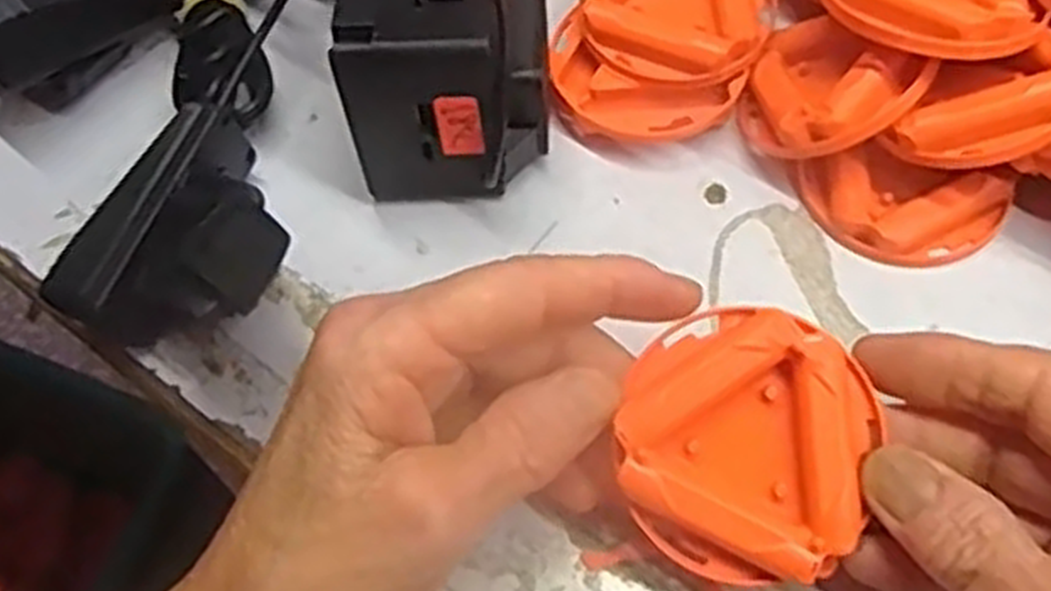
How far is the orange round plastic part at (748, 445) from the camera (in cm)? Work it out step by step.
Edges: (746, 305), (746, 586)
Real span ≈ 6.7 cm
Apparent span = 586 − 305 = 281 px
Focal length ≈ 1060 px
Depth = focal length × real span ÷ apparent span = 1060 × 6.7 ÷ 281 = 25.3 cm
